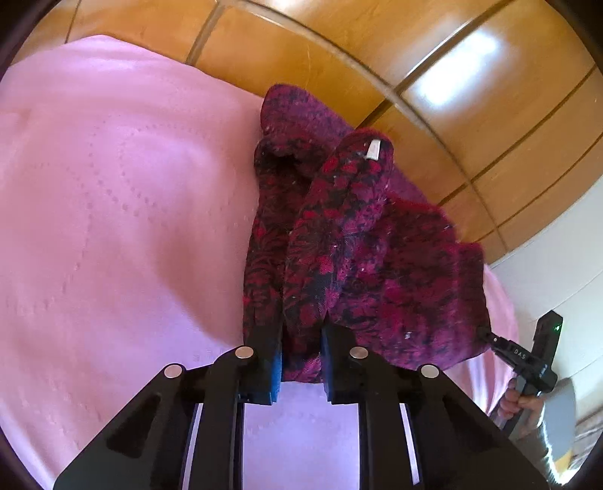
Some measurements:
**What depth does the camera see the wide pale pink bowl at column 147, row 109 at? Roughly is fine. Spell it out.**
Wide pale pink bowl not found

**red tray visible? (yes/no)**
No

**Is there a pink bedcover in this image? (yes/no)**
Yes

